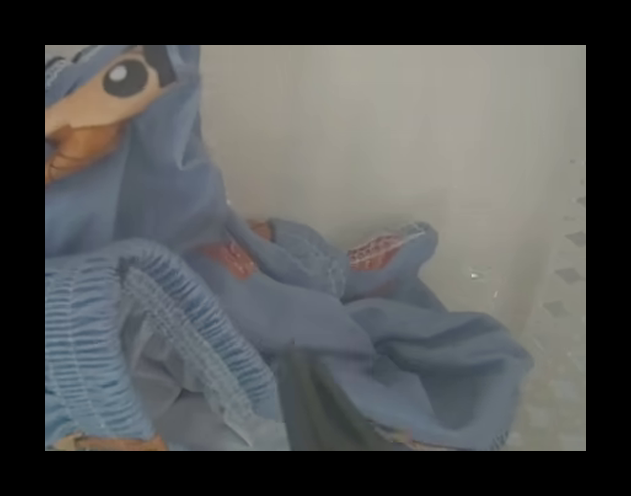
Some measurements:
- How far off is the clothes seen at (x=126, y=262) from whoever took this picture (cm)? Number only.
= 10.0
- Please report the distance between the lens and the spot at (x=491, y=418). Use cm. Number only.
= 16.6
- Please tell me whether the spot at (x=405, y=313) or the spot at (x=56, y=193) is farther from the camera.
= spot at (x=405, y=313)
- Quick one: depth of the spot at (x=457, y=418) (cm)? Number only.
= 16.4
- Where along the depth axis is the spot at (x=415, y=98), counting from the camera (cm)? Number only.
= 17.4
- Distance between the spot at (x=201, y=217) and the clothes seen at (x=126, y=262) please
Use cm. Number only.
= 2.2
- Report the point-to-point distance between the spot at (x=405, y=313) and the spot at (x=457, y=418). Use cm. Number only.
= 2.9
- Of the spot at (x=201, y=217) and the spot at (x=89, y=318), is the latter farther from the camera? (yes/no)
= No
